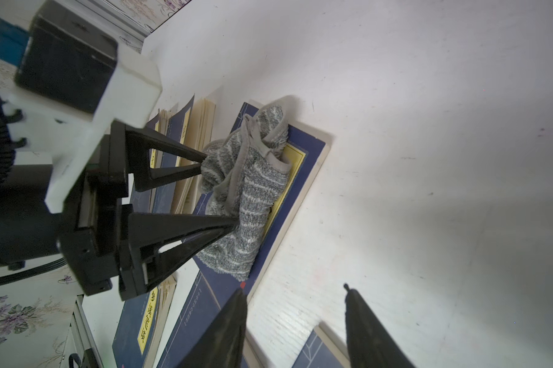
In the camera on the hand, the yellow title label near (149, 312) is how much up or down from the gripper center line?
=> 203 mm down
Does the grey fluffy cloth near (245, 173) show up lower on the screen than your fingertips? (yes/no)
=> No
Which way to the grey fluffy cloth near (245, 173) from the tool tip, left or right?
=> Left
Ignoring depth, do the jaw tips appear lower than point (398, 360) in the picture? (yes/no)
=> No
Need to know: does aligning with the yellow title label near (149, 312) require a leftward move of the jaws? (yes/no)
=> Yes
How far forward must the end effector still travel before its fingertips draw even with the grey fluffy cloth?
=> 114 mm
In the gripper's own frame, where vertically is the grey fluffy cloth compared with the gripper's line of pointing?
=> 10 mm up
